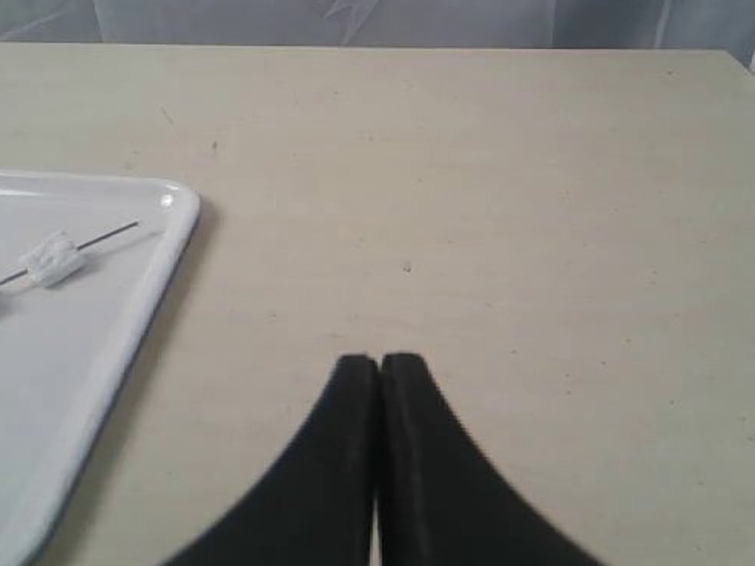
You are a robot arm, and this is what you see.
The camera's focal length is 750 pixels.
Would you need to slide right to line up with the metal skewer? no
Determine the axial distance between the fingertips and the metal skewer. 259 millimeters
